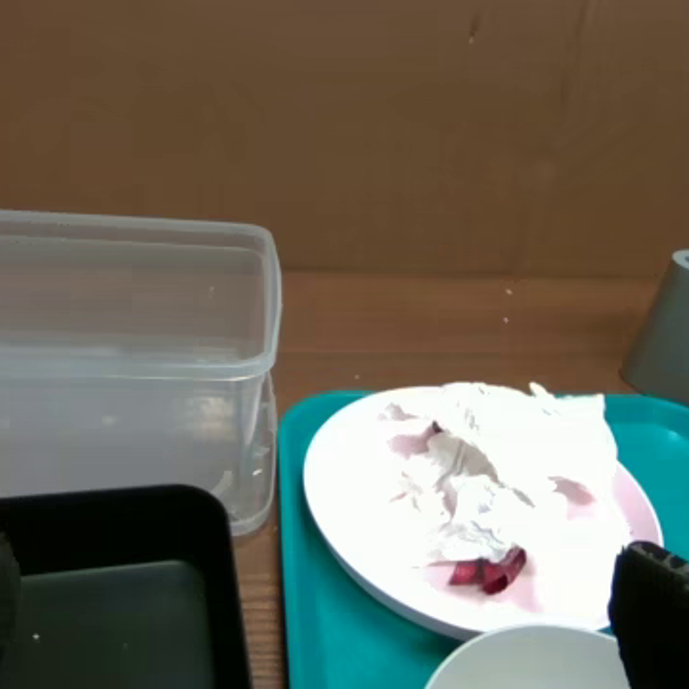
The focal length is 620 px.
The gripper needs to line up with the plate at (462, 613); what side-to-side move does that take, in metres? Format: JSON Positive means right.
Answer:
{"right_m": 0.066}
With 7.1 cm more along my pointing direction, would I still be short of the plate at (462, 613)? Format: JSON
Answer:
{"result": true}
